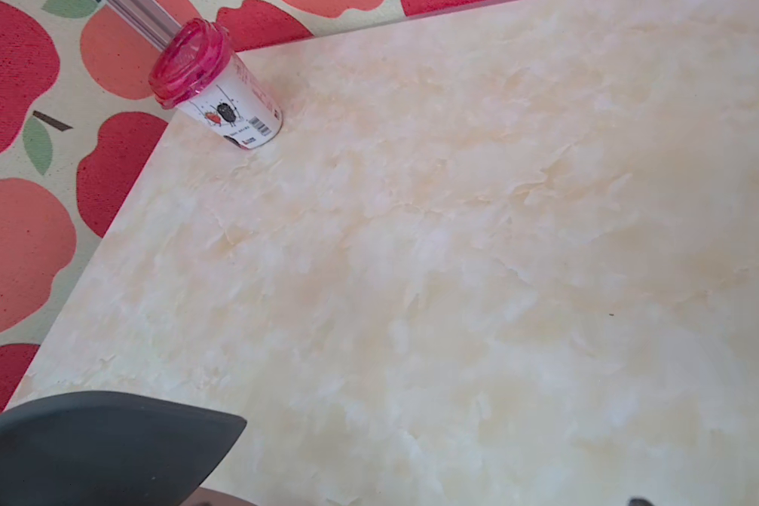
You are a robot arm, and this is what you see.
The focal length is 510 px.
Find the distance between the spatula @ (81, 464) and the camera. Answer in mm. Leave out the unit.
182
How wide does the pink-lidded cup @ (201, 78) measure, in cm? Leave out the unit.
7.4
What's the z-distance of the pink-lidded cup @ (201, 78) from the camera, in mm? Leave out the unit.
470
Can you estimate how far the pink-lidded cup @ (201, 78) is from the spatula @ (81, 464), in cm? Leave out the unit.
36.8
